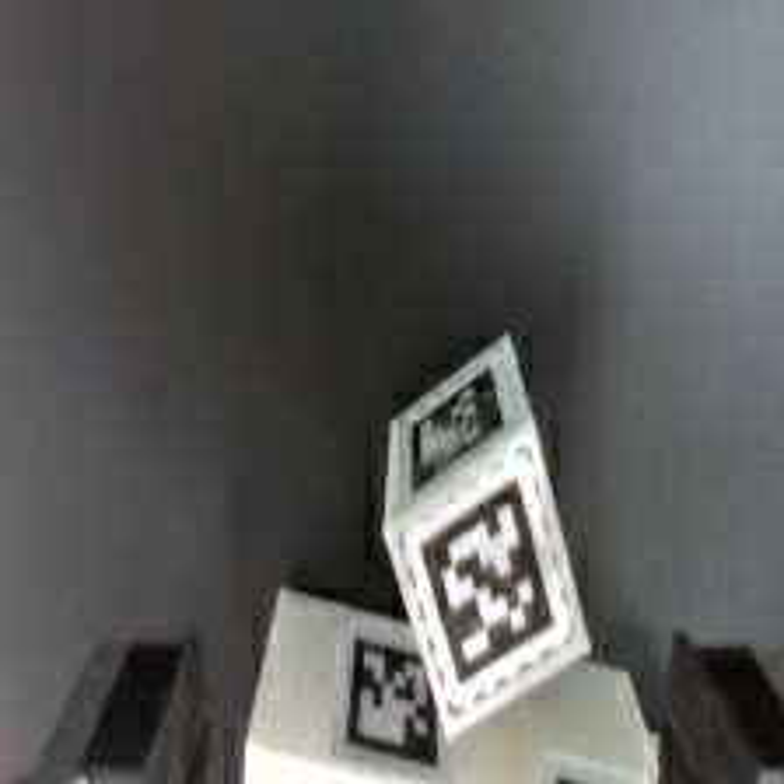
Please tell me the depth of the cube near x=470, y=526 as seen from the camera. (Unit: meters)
0.104 m
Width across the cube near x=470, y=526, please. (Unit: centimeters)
3.1 cm
